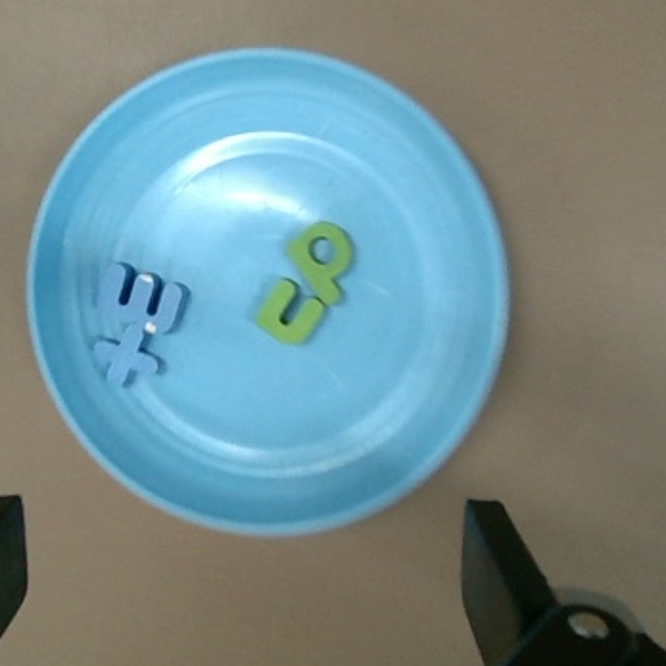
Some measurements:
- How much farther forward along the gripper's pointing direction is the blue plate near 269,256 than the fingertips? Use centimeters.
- approx. 16.6 centimeters
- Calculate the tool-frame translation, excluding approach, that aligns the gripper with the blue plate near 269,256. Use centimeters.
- right 0.1 centimeters, up 4.9 centimeters
